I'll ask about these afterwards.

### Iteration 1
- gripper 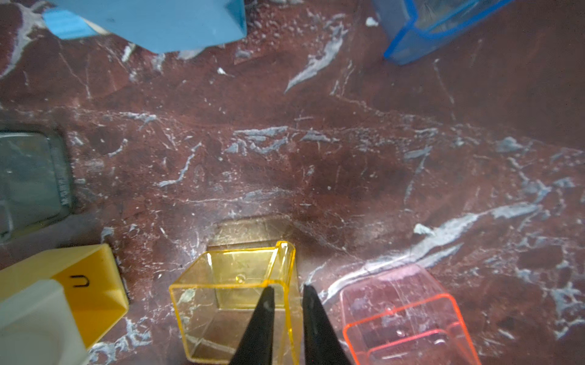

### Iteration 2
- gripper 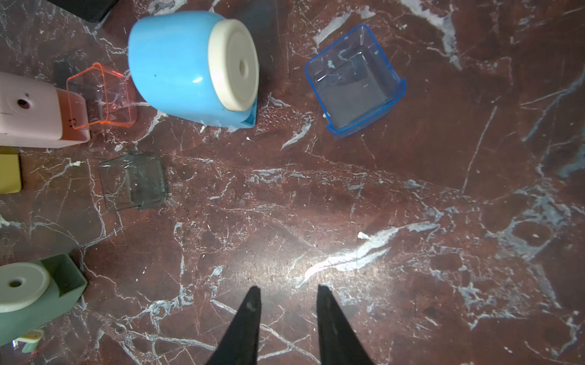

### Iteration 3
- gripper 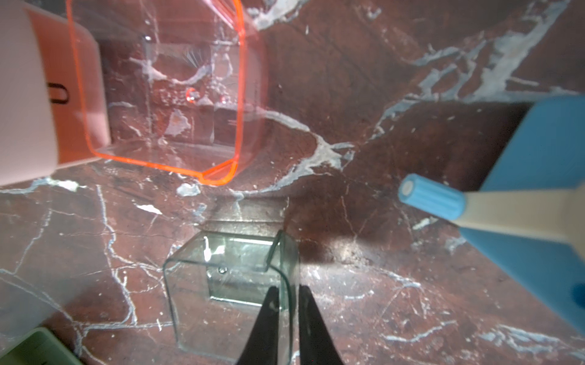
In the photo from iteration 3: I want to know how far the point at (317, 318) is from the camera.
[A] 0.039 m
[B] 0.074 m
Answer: B
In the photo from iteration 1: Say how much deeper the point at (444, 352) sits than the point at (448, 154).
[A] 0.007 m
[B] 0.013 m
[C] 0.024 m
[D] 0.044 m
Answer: C
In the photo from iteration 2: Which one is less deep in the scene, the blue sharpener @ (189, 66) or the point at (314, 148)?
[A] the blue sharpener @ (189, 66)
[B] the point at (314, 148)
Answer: A
